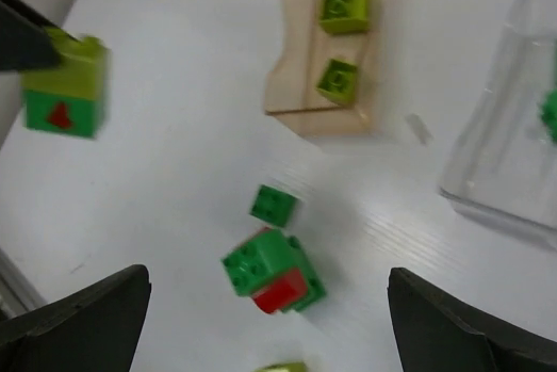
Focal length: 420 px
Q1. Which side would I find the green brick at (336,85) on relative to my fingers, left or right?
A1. right

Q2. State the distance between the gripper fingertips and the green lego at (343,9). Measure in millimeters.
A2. Close to 324 mm.

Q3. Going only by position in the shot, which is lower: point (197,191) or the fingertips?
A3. The fingertips are lower in the shot.

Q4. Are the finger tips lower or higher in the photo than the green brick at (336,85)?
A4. In the photo, the finger tips appear lower than the green brick at (336,85).

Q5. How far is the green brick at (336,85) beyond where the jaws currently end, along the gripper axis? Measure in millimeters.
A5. Approximately 255 mm.

